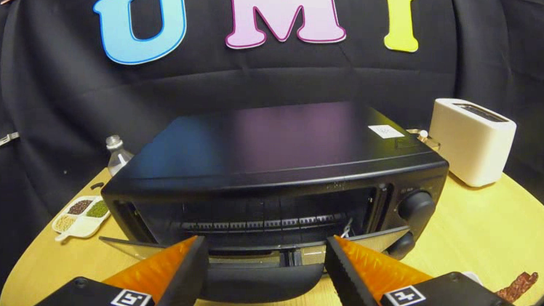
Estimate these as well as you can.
<question>Can you tell me whether the spot at [321, 206] or the spot at [221, 46] is closer to the camera? Answer in a sentence.</question>
<answer>The spot at [321, 206] sits closer.</answer>
<question>Is the spot at [453, 142] located more distant from the camera compared to the spot at [377, 75]? Yes or no?</question>
<answer>No</answer>
<question>is the spot at [197, 96] closer than 40 in to the camera
Yes or no?</question>
<answer>Yes</answer>
<question>Depth reading at the spot at [241, 75]? Tell me briefly.</question>
<answer>Depth: 24.6 in.</answer>
<question>How far would I have to move to get from the spot at [241, 75] to the spot at [453, 142] in a straight line? Tell me briefly.</question>
<answer>roughly 23.0 in</answer>
